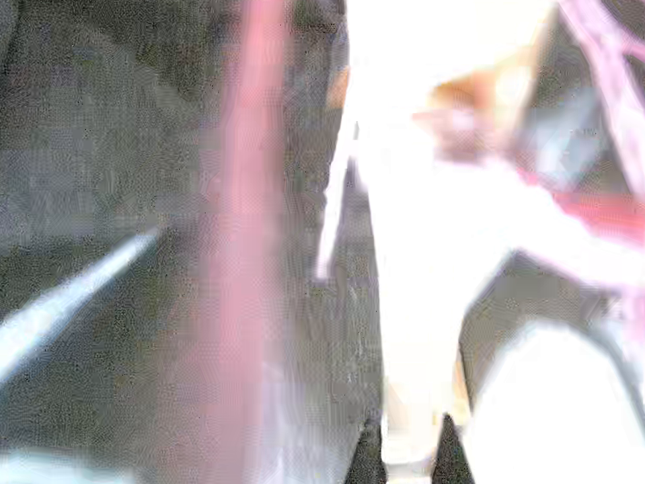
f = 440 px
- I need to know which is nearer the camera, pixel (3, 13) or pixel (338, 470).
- Pixel (338, 470).
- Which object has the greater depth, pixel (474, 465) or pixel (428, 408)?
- Pixel (474, 465).
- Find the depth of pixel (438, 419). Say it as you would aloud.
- Nine centimetres.
